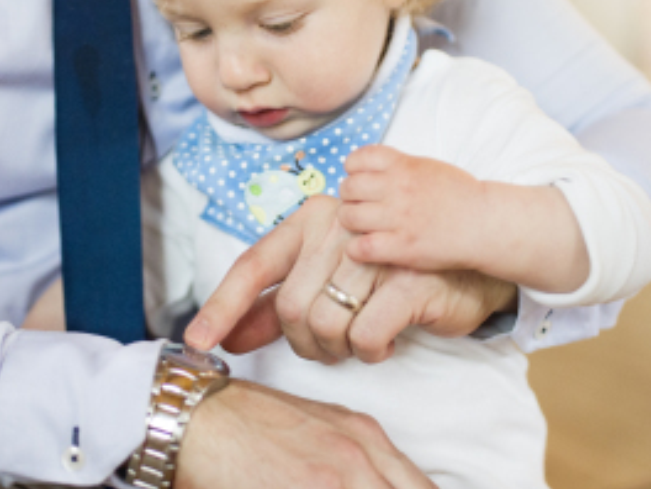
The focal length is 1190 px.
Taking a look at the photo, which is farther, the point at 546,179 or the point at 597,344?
the point at 597,344

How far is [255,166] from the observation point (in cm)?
101

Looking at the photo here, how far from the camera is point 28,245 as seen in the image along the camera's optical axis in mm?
1089

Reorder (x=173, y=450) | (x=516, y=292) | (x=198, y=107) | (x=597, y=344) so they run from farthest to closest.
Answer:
(x=597, y=344) → (x=198, y=107) → (x=516, y=292) → (x=173, y=450)

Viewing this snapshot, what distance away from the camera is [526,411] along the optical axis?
3.30 feet

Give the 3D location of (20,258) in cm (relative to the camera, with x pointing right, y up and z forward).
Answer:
(-28, -1, 109)

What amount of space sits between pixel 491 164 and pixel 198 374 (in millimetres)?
300

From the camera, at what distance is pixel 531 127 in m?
0.94

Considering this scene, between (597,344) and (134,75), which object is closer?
(134,75)

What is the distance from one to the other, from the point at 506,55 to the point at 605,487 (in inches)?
37.2

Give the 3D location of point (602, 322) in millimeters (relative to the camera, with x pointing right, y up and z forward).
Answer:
(247, -69, 1079)

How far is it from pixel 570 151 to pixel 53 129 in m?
0.46

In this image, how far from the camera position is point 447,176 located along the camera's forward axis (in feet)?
2.65

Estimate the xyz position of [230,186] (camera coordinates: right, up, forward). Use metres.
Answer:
(-0.08, 0.05, 1.01)

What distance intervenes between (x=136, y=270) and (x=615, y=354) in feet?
5.50

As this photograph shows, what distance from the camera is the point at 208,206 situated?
1044 millimetres

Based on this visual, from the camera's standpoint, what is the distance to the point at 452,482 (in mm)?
955

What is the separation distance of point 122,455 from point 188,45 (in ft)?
1.15

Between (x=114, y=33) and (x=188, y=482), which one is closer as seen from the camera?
(x=188, y=482)

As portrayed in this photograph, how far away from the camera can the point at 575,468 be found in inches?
77.7

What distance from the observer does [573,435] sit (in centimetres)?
209

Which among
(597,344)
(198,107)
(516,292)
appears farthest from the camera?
(597,344)

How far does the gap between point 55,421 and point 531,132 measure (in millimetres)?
423
